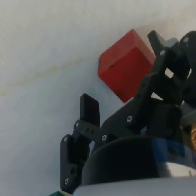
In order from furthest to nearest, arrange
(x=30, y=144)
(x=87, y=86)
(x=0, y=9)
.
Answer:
(x=30, y=144) → (x=87, y=86) → (x=0, y=9)

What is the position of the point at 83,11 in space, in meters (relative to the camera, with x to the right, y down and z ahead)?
(-0.016, -0.092, 0.267)

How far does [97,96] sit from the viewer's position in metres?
0.323

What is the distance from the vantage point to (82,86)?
1.036 feet

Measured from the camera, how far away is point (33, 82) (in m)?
0.316

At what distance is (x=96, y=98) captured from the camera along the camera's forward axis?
1.063 ft

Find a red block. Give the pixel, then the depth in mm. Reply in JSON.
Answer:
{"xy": [126, 69], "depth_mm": 246}

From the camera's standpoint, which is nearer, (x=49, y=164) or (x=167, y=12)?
(x=167, y=12)

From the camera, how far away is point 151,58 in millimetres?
257

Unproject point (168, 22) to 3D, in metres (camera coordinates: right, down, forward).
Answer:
(0.075, -0.080, 0.270)

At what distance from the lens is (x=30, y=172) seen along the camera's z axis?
40.7cm

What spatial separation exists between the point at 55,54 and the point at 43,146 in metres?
0.154

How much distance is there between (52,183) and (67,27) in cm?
26.9

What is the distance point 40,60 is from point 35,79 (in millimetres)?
28

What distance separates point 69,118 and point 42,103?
0.043 metres

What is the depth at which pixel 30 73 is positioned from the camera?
1.013ft

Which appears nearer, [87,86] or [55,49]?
[55,49]

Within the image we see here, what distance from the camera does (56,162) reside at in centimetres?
39.2
